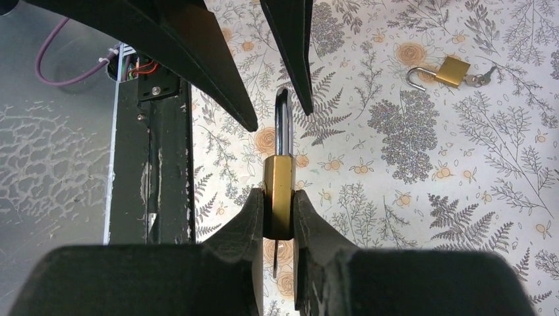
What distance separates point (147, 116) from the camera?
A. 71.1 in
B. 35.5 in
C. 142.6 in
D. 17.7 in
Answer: D
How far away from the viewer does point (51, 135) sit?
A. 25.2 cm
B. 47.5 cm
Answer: B
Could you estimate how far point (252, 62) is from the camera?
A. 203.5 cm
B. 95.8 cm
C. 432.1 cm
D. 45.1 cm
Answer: D
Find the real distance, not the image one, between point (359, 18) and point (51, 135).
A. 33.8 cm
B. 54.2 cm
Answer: B
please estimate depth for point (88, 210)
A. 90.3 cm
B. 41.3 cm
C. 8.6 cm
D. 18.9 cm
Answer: B
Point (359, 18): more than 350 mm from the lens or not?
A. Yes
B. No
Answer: A
